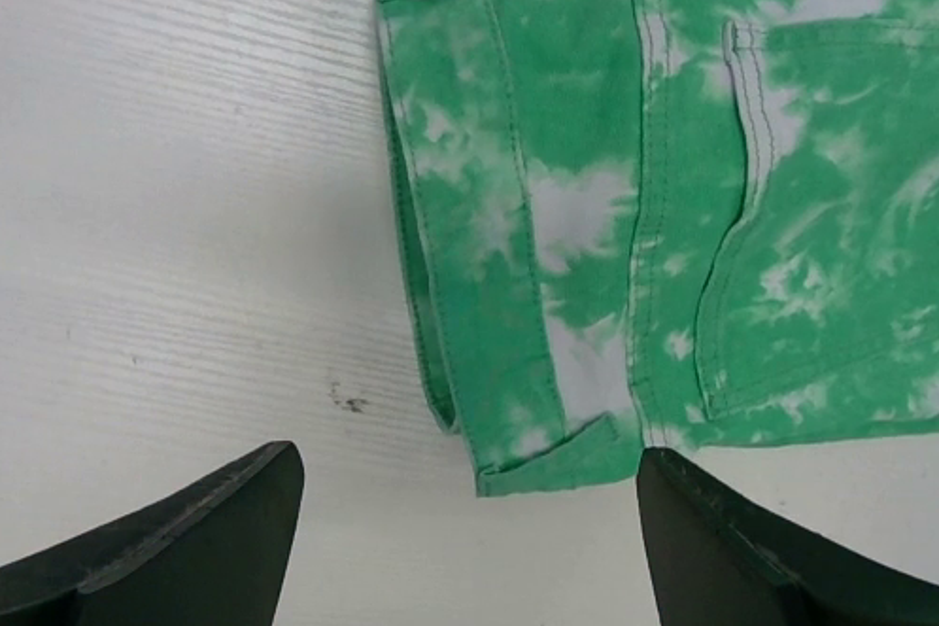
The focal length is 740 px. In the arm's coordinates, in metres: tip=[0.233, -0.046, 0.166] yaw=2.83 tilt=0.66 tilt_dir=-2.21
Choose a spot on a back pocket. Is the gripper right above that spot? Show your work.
Back pocket: pixel (896, 161)
Going straight down, the gripper lands at: (392, 317)
Gap right in the picture ≈ 0.191 m
Gap up in the picture ≈ 0.060 m
Picture right, in the arm's axes = (cos(yaw), sin(yaw)) = (cos(2.83), sin(2.83)) = (-0.952, 0.307)
Picture up, in the arm's axes = (-sin(yaw), cos(yaw)) = (-0.307, -0.952)
Move = gap right · picture right + gap up · picture up = 0.191 · (-0.952, 0.307) + 0.060 · (-0.307, -0.952) = (-0.200, 0.002) m
Goal = tip + move = (0.233, -0.046) + (-0.200, 0.002) = (0.033, -0.044) m
Length of the move = √((-0.200)² + 0.002²) = 0.200 m
Lined up (within 0.02 m)? 0.200 ≥ 0.02, so no
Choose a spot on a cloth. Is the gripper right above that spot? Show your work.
Cloth: pixel (775, 191)
Going straight down, the gripper lands at: (392, 317)
Gap right in the picture ≈ 0.136 m
Gap up in the picture ≈ 0.049 m
Picture right, in the arm's axes = (cos(yaw), sin(yaw)) = (cos(2.83), sin(2.83)) = (-0.952, 0.307)
Picture up, in the arm's axes = (-sin(yaw), cos(yaw)) = (-0.307, -0.952)
Move = gap right · picture right + gap up · picture up = 0.136 · (-0.952, 0.307) + 0.049 · (-0.307, -0.952) = (-0.145, -0.005) m
Goal = tip + move = (0.233, -0.046) + (-0.145, -0.005) = (0.088, -0.051) m
Length of the move = √((-0.145)² + (-0.005)²) = 0.145 m
Lined up (within 0.02 m)? 0.145 ≥ 0.02, so no
